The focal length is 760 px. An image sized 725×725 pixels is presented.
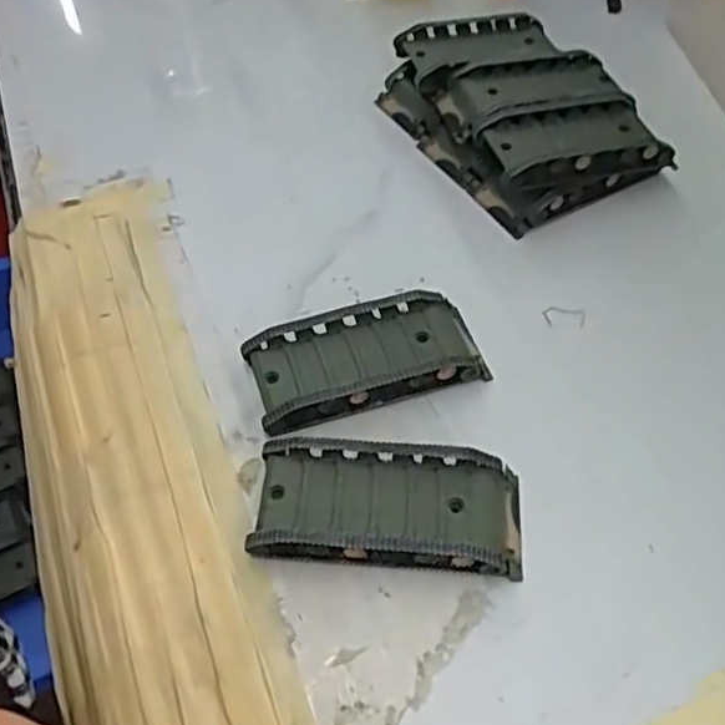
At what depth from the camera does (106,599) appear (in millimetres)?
266

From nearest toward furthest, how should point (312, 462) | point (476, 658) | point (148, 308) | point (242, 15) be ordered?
point (476, 658), point (312, 462), point (148, 308), point (242, 15)

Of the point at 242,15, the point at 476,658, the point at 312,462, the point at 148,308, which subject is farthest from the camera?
the point at 242,15

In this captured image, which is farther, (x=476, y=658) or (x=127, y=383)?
(x=127, y=383)

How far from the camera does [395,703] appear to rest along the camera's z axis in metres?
0.250

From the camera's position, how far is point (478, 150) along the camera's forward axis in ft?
1.280

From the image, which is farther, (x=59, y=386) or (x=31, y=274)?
(x=31, y=274)

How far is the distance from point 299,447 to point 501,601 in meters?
0.092

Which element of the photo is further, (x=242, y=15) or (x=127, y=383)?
(x=242, y=15)

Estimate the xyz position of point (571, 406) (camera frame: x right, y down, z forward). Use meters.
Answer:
(0.088, 0.019, 0.322)

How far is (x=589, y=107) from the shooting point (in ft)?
1.293

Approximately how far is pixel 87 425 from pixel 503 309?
0.618 feet

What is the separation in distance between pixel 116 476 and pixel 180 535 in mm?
37

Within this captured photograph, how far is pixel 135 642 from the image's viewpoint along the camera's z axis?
0.254 meters

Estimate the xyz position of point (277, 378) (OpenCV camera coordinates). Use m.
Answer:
(-0.035, 0.006, 0.314)

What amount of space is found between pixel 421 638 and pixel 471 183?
237mm

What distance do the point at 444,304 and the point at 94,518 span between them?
0.169 metres

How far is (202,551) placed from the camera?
0.896ft

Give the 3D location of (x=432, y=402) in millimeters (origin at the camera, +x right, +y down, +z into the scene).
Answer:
(29, 17, 318)

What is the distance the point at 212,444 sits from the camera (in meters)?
0.304

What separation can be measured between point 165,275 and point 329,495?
0.144 metres

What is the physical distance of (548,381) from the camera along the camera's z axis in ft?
1.074

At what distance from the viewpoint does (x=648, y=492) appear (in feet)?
0.989
